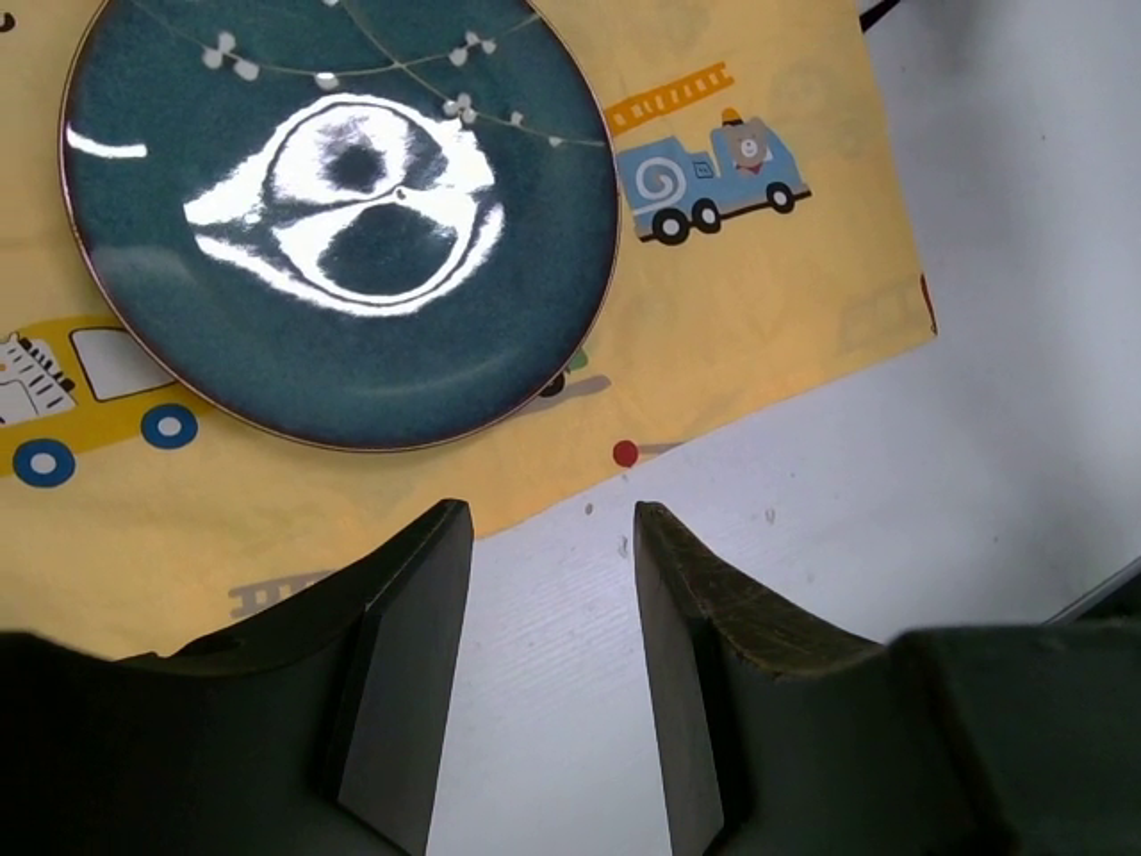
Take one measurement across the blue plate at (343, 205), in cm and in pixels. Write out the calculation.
True size ≈ 21.0 cm
Edges: (75, 224), (617, 224)
Size in pixels = 617 − 75 = 542 px
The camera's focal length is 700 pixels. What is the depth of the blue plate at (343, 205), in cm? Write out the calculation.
Distance from the camera = focal length × true size ÷ size in pixels = 700 × 21.0 ÷ 542 = 27.1 cm
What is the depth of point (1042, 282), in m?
0.46
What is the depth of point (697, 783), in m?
0.08
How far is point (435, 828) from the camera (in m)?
0.32
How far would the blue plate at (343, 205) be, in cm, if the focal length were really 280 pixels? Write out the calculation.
Distance from the camera = focal length × true size ÷ size in pixels = 280 × 21.0 ÷ 542 = 10.8 cm
